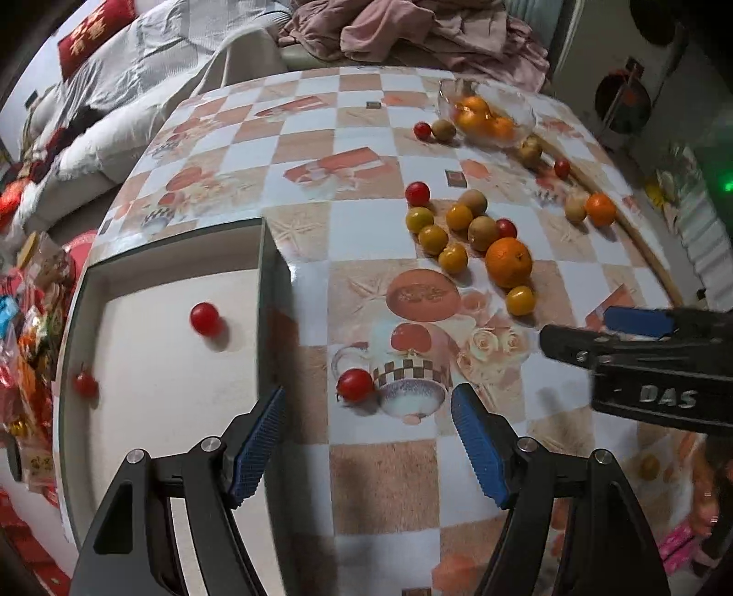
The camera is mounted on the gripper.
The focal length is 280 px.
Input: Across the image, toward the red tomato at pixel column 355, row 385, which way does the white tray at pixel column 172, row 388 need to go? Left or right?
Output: Right
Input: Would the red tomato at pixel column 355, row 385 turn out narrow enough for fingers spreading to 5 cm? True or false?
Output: True
